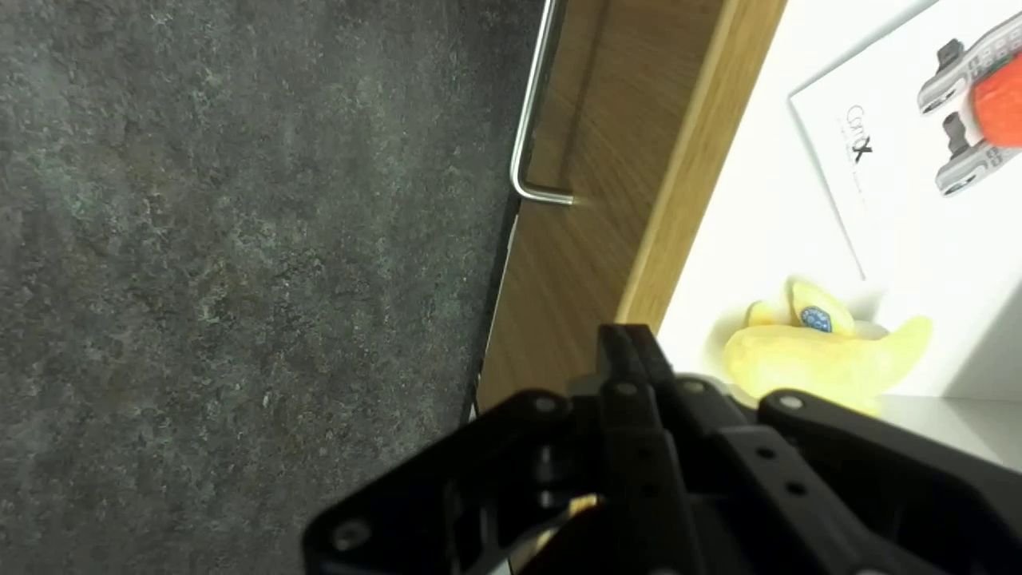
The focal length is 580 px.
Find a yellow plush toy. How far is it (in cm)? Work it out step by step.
Position in the image: (810, 356)
Edges: (739, 330), (902, 377)
Size in the image = √((902 − 739)² + (377 − 330)²) = 170 px
Actual size ≈ 9.8 cm
Depth = focal length × actual size ÷ size in the image = 580 × 9.8 ÷ 170 = 33.4 cm
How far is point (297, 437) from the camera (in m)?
1.31
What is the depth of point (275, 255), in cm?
108.9
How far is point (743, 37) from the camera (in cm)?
16.5
